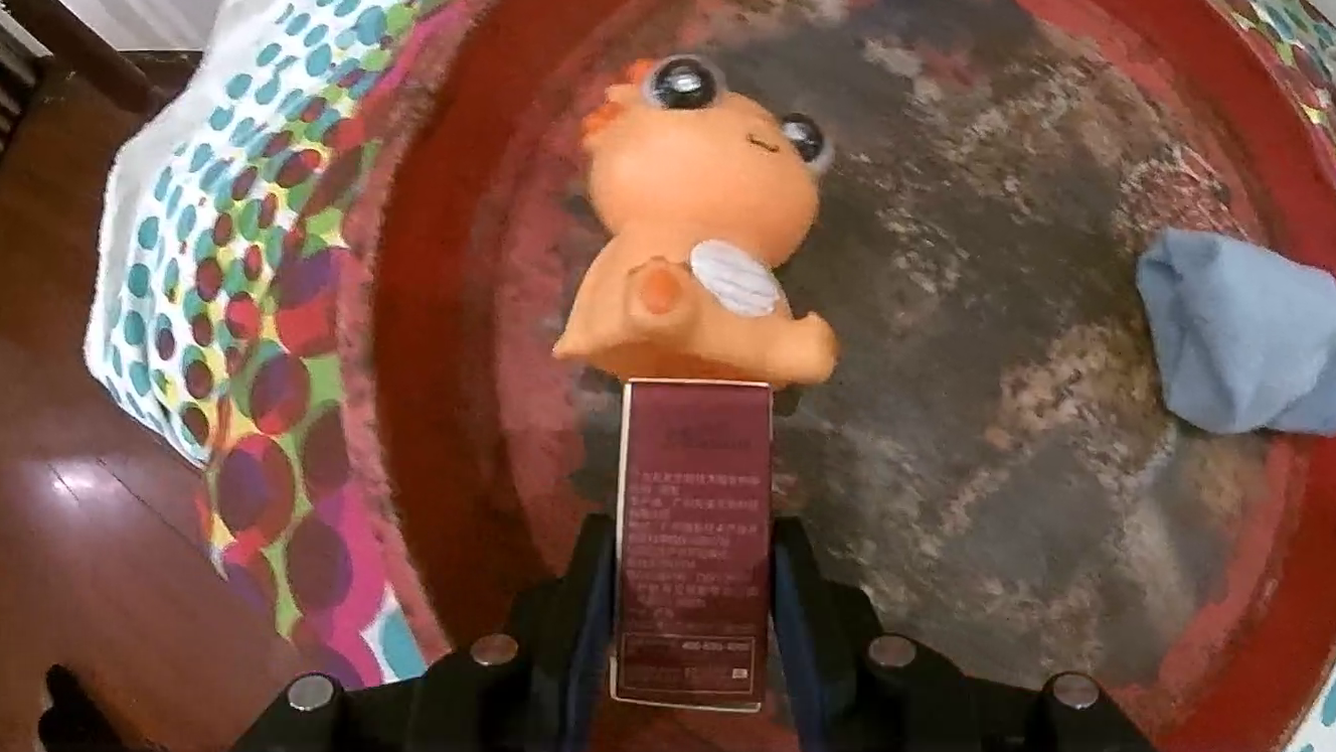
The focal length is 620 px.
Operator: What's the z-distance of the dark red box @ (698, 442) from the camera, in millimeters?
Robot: 110 millimeters
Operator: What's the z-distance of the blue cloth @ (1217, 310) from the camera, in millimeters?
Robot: 113 millimeters
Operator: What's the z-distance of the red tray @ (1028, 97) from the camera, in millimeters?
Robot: 166 millimeters
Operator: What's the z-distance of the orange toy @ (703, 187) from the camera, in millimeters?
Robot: 103 millimeters
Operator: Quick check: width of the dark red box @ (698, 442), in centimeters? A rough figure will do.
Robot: 3 centimeters
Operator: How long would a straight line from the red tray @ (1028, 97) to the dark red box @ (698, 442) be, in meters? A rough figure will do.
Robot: 0.16 meters
